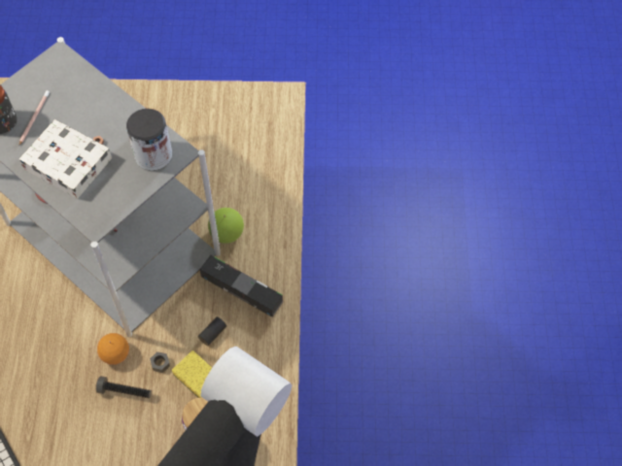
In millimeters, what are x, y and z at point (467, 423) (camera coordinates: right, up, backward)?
(437, -532, -2760)

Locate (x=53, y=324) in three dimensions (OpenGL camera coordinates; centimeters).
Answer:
(-57.9, -20.7, -223.2)

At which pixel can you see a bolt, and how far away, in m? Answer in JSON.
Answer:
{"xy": [120, 388], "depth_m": 2.132}

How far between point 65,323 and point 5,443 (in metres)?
0.295

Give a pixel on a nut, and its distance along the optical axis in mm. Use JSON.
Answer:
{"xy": [155, 358], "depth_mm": 2181}

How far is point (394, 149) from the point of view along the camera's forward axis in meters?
3.208

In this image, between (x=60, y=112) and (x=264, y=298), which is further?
(x=264, y=298)

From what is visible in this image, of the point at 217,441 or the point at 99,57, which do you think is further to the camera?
the point at 99,57

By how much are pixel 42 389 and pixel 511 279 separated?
1461 millimetres

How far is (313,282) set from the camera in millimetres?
2972

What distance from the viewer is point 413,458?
8.892 ft

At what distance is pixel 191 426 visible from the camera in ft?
5.065

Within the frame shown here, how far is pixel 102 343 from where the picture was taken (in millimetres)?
2146

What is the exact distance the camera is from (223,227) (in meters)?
2.275

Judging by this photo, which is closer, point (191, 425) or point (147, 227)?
point (191, 425)

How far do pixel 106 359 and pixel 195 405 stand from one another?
26.5 cm

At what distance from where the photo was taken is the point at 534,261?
301.0 cm

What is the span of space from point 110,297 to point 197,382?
0.991 ft

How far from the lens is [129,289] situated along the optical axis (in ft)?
7.444
